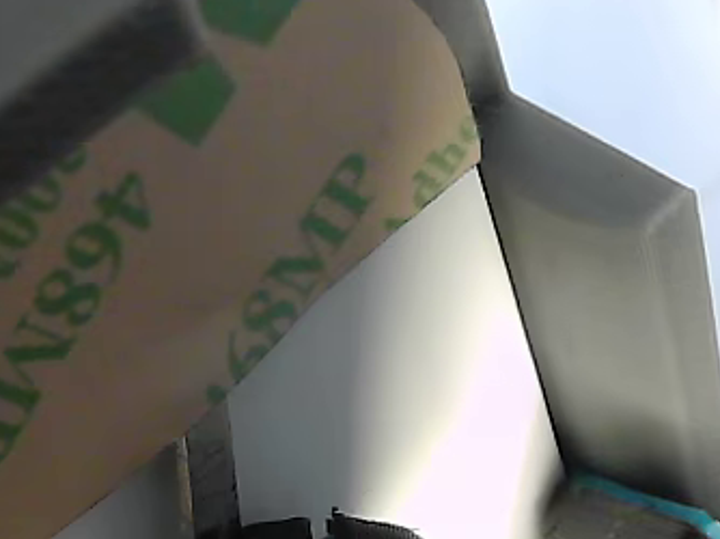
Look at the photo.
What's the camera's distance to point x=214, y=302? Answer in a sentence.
From where the picture was taken, point x=214, y=302 is about 0.110 m away.
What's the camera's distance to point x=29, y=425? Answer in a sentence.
From where the picture was taken, point x=29, y=425 is about 0.103 m away.
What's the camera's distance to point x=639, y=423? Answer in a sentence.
From where the picture was taken, point x=639, y=423 is about 0.140 m away.
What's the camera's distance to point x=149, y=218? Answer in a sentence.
From where the picture was taken, point x=149, y=218 is about 0.102 m away.
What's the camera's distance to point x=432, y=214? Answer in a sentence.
From where the picture was taken, point x=432, y=214 is about 0.123 m away.
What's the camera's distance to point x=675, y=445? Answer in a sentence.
From where the picture was taken, point x=675, y=445 is about 0.140 m away.
